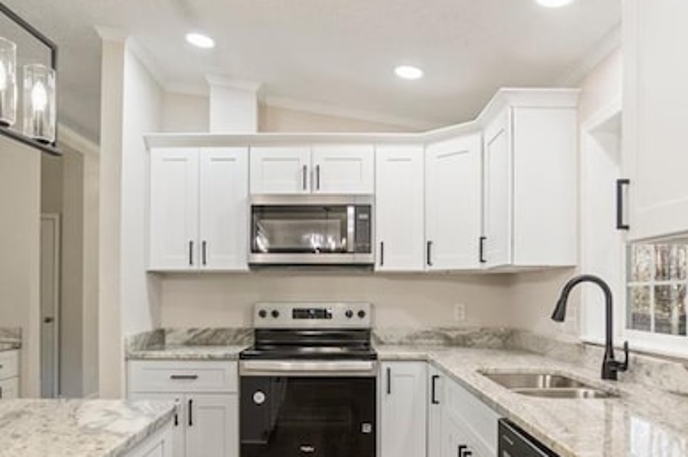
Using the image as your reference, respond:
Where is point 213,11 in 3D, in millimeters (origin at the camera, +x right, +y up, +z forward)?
(-660, 1080, 2512)

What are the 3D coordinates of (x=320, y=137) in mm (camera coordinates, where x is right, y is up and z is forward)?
(-157, 574, 3150)

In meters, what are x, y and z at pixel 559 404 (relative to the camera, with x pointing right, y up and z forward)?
(0.69, -0.57, 1.49)

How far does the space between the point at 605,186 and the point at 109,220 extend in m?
2.70

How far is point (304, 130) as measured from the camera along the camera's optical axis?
12.0 ft

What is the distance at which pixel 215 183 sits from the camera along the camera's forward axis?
3129 millimetres

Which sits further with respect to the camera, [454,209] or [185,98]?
[185,98]

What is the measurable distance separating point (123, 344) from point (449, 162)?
227 cm

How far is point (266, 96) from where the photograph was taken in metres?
3.55

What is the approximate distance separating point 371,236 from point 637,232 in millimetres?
1801

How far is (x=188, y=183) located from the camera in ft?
10.3

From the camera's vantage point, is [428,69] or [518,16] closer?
[518,16]

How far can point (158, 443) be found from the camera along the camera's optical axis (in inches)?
54.3

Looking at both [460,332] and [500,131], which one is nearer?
[500,131]

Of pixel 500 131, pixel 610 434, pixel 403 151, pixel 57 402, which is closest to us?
pixel 610 434

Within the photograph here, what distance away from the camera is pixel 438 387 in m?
2.57

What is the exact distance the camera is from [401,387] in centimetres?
274

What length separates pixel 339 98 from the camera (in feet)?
11.3

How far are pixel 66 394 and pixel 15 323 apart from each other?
193cm

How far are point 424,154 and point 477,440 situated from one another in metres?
1.88

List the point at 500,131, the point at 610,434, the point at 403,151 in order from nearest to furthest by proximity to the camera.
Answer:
the point at 610,434, the point at 500,131, the point at 403,151

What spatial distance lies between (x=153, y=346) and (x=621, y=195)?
287cm

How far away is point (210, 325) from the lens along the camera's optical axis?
11.0 ft
